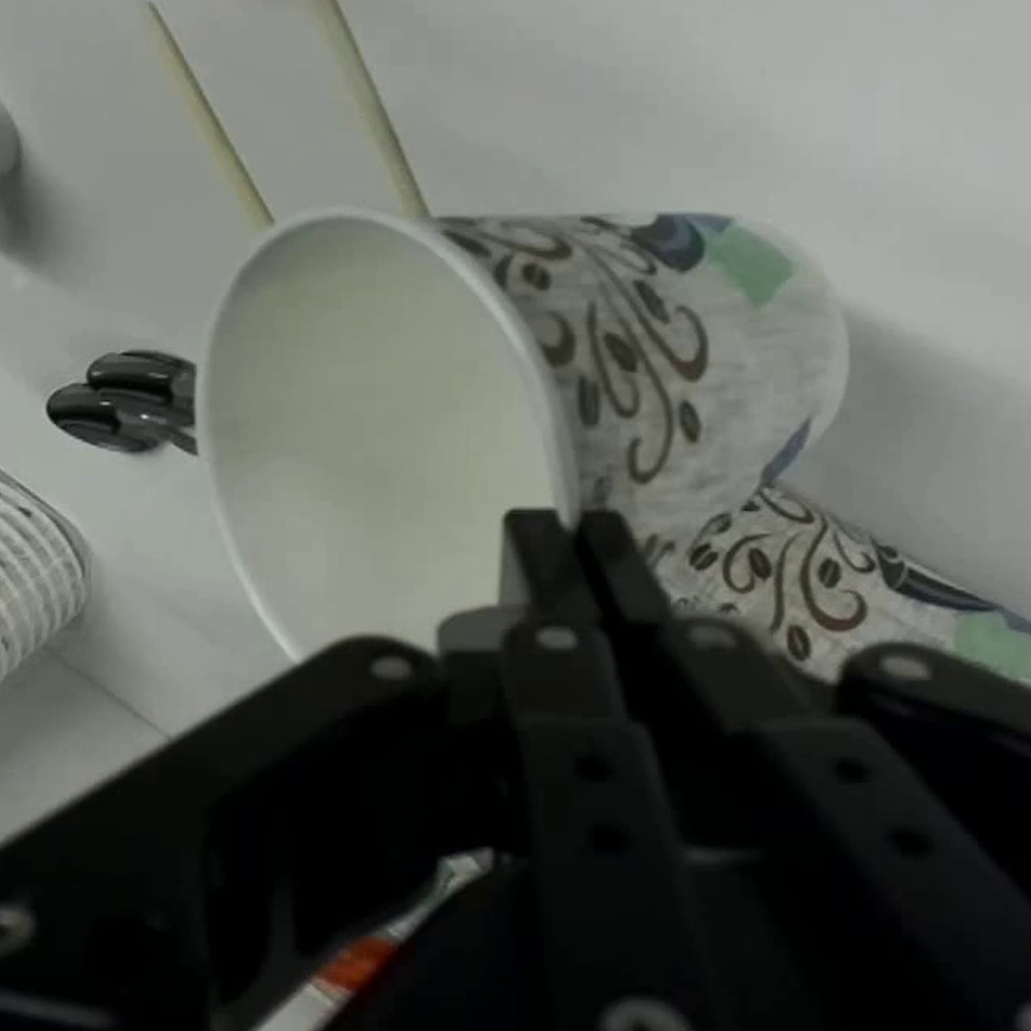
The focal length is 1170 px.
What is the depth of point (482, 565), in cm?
22.4
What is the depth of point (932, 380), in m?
0.30
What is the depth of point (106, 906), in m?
0.09
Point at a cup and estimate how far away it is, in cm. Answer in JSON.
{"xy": [612, 361], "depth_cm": 18.5}
